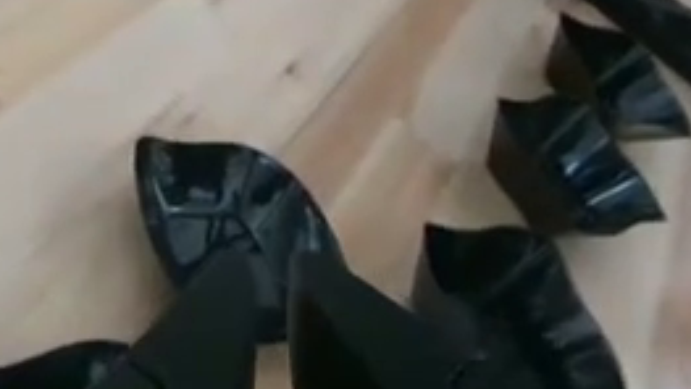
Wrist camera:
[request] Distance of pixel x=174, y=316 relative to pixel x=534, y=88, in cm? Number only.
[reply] 51
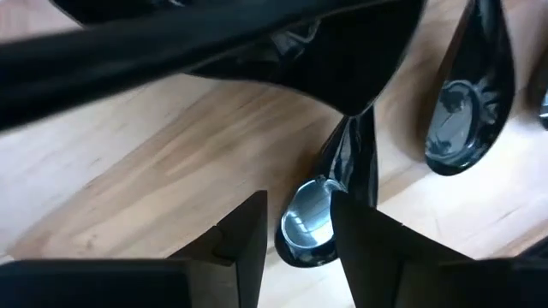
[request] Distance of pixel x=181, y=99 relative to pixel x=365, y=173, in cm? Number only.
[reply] 9
